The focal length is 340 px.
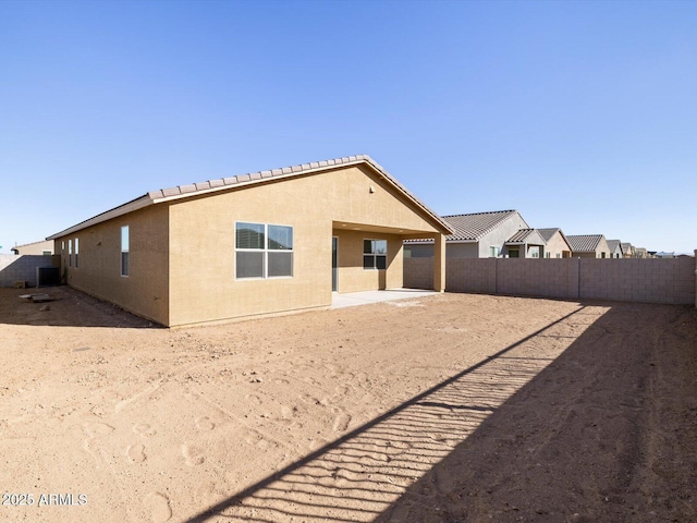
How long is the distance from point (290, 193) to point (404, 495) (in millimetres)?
8662

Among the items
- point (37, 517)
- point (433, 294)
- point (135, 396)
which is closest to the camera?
point (37, 517)

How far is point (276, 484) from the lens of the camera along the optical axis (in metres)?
2.60

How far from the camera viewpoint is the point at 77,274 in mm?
16453

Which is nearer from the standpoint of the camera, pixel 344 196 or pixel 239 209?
pixel 239 209

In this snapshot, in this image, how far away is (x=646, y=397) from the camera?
4270 millimetres

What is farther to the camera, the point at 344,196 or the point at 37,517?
the point at 344,196

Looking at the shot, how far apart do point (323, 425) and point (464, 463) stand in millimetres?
1412

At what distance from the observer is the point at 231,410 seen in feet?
12.9

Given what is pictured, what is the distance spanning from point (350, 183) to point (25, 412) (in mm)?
9923

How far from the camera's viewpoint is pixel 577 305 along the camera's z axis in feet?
42.3

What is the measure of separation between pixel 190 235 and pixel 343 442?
6566 millimetres

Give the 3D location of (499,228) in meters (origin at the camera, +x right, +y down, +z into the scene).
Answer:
(10.76, -2.37, 24.27)

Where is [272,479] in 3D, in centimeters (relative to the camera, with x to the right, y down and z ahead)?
(-59, 170, 265)

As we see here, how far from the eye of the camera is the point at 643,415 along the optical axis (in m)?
3.73

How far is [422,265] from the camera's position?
18906 mm

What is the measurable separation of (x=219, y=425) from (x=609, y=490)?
3.42 metres

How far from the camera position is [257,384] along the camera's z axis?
4.76 meters

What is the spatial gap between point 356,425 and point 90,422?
2.77 meters

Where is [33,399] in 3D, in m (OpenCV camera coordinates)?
(-3.81, 1.66, 4.11)

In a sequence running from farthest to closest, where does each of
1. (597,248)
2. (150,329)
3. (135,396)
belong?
(597,248) > (150,329) > (135,396)

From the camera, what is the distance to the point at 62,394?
426 cm
